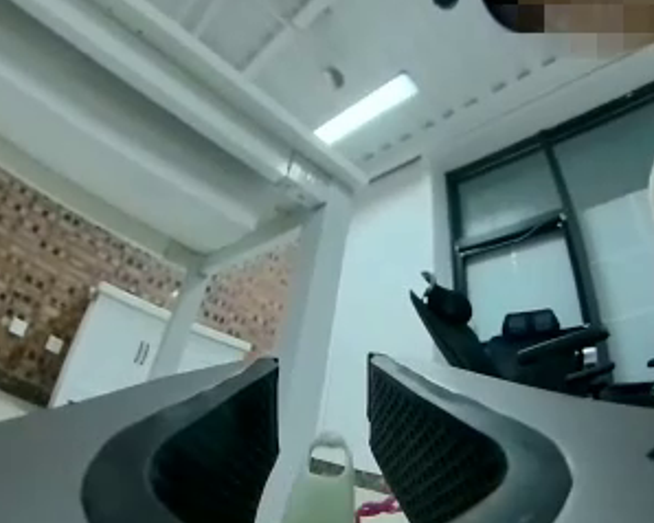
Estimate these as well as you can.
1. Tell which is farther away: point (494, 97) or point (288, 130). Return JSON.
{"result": "point (494, 97)"}
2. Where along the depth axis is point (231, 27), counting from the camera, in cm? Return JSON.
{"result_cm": 220}
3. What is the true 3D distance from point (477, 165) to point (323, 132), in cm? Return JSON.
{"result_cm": 145}
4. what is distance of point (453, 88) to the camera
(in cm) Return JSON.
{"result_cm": 245}
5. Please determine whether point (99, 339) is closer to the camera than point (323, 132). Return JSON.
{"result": true}
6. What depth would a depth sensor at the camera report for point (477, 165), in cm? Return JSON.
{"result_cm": 279}
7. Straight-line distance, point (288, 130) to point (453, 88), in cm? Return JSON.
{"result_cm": 266}
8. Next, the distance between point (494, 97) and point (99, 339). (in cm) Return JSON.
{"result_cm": 330}
